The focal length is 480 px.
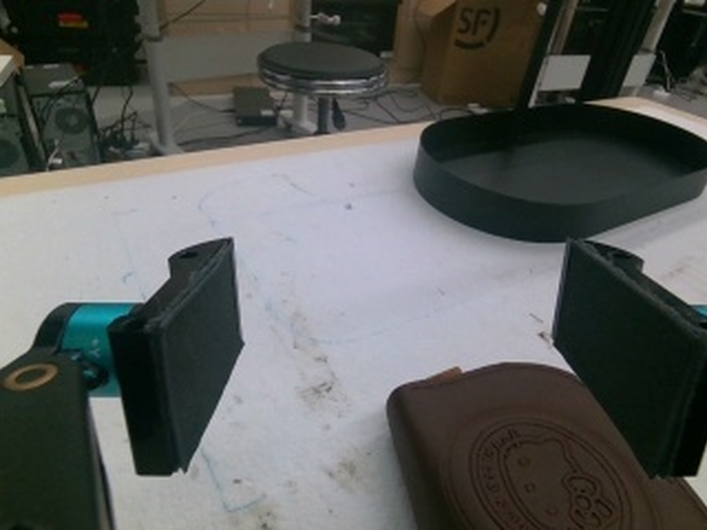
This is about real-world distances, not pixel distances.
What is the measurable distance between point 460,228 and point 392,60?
2.808 meters

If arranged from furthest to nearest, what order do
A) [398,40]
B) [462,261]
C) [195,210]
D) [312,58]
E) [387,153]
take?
[398,40] > [312,58] > [387,153] > [195,210] > [462,261]

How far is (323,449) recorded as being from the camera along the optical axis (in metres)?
0.184

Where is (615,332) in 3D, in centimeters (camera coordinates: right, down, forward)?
(4.8, 1.2, 8.7)

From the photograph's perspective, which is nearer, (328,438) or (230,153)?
(328,438)

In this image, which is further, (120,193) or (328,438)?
(120,193)

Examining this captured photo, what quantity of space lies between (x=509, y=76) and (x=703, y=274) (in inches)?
103.20

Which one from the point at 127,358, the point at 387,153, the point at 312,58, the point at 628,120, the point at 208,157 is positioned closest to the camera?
the point at 127,358

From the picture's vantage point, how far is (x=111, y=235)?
0.285m

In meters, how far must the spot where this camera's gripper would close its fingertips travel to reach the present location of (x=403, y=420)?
0.074

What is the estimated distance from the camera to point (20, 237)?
276mm

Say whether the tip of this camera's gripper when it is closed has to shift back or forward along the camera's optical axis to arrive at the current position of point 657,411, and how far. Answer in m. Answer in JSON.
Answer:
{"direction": "back", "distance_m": 0.037}

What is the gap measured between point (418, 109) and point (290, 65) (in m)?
1.580

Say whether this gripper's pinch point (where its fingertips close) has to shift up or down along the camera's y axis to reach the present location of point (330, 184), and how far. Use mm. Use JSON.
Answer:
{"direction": "up", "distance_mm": 69}

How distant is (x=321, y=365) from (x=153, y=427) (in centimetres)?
14.6

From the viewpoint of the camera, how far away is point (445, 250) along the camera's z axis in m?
0.302

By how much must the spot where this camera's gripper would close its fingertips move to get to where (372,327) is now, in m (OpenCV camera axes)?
(-0.001, 0.024, 0.126)

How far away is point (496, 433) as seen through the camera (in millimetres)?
162

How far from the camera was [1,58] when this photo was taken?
140.5 centimetres

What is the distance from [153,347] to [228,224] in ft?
0.801

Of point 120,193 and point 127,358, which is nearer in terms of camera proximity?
point 127,358

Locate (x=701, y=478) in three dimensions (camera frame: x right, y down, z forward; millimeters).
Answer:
(138, 85, 188)

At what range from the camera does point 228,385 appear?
8.04 inches

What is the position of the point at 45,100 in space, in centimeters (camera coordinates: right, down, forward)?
(-86.2, -46.1, 133.6)

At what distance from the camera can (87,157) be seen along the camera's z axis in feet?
4.728

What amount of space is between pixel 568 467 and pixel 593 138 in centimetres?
44.0

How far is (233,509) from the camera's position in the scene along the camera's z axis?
163mm
